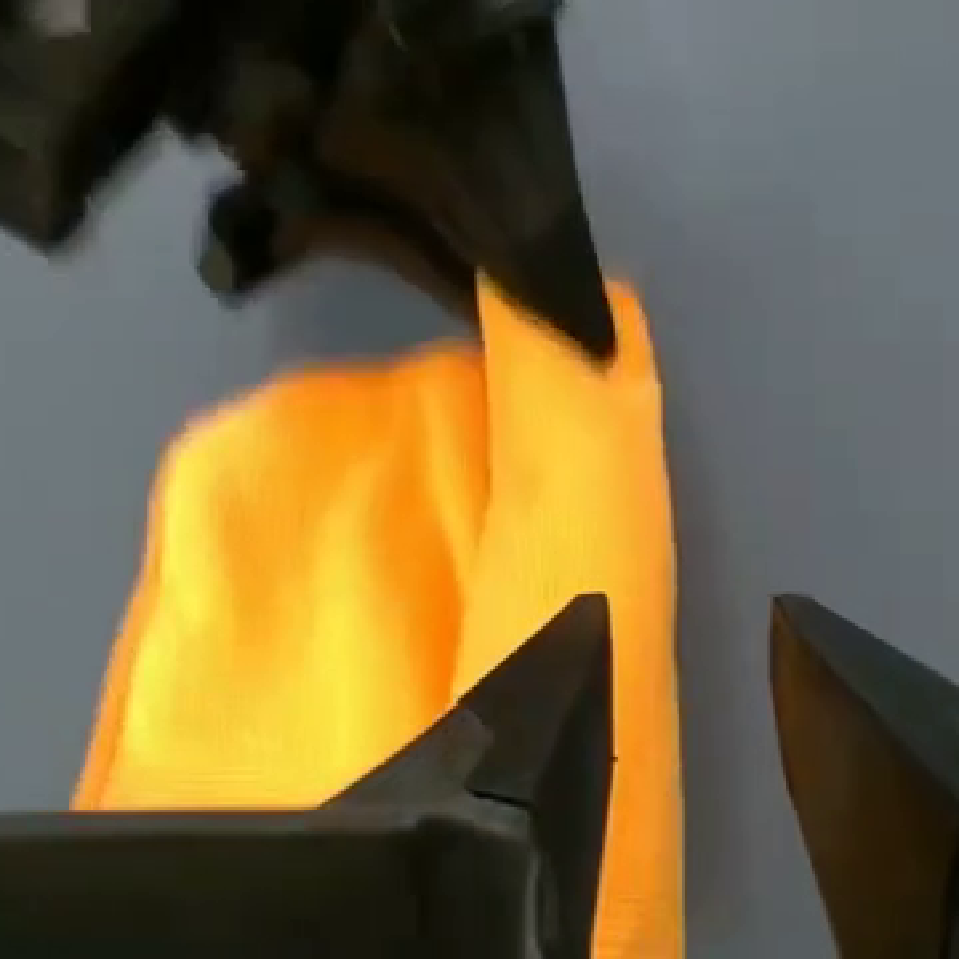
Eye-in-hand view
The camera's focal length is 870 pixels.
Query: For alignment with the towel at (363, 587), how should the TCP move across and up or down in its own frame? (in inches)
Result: Left by 2.8 in, down by 1.5 in
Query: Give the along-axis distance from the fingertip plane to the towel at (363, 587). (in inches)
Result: 3.6 in
